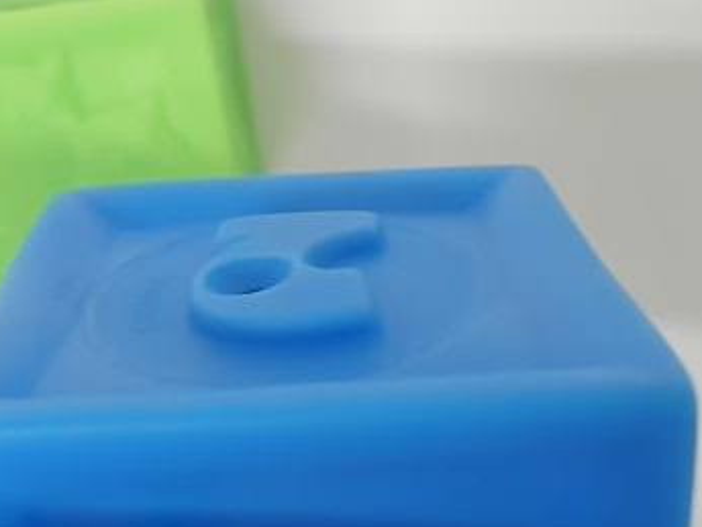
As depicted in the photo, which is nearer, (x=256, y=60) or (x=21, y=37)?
(x=21, y=37)

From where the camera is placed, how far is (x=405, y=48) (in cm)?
22.6

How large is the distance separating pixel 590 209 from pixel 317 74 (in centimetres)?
7.0

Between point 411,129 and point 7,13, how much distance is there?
0.095 m

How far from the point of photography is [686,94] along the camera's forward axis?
0.231m

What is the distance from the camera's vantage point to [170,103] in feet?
0.579

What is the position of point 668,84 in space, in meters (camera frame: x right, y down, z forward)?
(0.071, -0.040, 0.231)

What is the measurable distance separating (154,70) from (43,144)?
0.024 meters

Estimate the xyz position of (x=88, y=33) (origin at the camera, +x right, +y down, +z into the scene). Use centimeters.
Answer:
(-4.4, -3.9, 17.2)

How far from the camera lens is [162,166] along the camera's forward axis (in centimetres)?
18.0

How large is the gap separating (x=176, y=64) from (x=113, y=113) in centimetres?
1.4

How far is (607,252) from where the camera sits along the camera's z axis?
244 mm

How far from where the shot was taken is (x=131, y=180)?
181 mm

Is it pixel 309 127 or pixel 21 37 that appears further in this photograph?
pixel 309 127

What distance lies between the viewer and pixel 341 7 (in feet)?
0.731

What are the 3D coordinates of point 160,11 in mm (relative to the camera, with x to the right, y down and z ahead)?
(-32, -42, 171)

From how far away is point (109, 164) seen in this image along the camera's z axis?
18.0cm

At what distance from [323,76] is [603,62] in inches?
2.44

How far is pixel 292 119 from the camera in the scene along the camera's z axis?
0.231 meters
